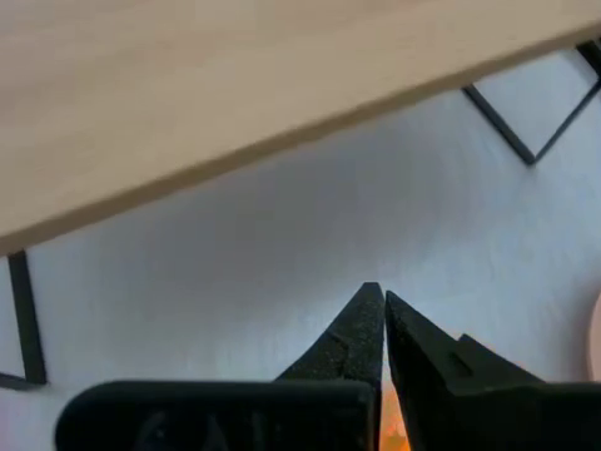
- Which one is closer to the lens, pixel (x=483, y=208) or pixel (x=155, y=19), in this image? Tell me briefly.
- Pixel (x=155, y=19), it seems.
- If you stretched a string from pixel (x=483, y=208) straight to the shelf at (x=224, y=100), how long would it be? Tell me briefly.
- It comes to 22.0cm.
- How far off is the shelf at (x=224, y=100) from whoever took this picture? Tell me briefly.
- Close to 17.5cm.
- Which lies at a shorter distance from the camera: pixel (x=531, y=100) or pixel (x=441, y=303)? Tell me briefly.
- That's pixel (x=441, y=303).
- Pick the nearer of pixel (x=100, y=238) and pixel (x=68, y=43). Tell me briefly.
- Pixel (x=68, y=43) is the nearer one.
- Estimate depth: pixel (x=580, y=176). Tell me briefly.
- I'd say 31.2cm.
- how far is it pixel (x=100, y=238) to pixel (x=441, y=303)
Tell me briefly.
- It's about 24.8cm.
